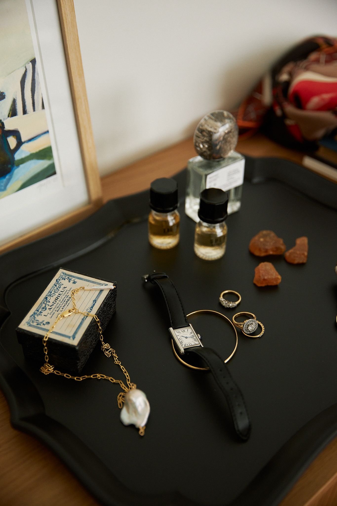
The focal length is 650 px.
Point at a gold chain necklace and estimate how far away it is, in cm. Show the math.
Location: (128, 392)
Endpoints: (57, 315), (145, 427)
Size in the image = sqrt((145 - 57)^2 + (427 - 315)^2) = 142 px
Actual size: about 12.4 cm
Distance from the camera = focal length * actual size / size in the image = 650 * 12.4 / 142 = 56.8 cm
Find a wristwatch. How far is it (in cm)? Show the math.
Location: (204, 352)
Endpoints: (152, 273), (249, 434)
Size in the image = sqrt((249 - 152)^2 + (434 - 273)^2) = 188 px
Actual size: about 17.6 cm
Distance from the camera = focal length * actual size / size in the image = 650 * 17.6 / 188 = 60.9 cm
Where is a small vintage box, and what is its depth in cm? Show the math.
Location: (70, 327)
Endpoints: (36, 360), (99, 280)
Size in the image = sqrt((99 - 36)^2 + (360 - 280)^2) = 102 px
Actual size: about 9.4 cm
Distance from the camera = focal length * actual size / size in the image = 650 * 9.4 / 102 = 59.9 cm
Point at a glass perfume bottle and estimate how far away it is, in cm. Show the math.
Location: (215, 162)
Endpoints: (197, 220), (221, 111)
Size in the image = sqrt((221 - 197)^2 + (220 - 111)^2) = 112 px
Actual size: about 12.9 cm
Distance from the camera = focal length * actual size / size in the image = 650 * 12.9 / 112 = 74.9 cm
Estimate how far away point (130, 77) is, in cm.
78.9
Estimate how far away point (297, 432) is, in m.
0.569
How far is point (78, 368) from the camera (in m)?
0.595
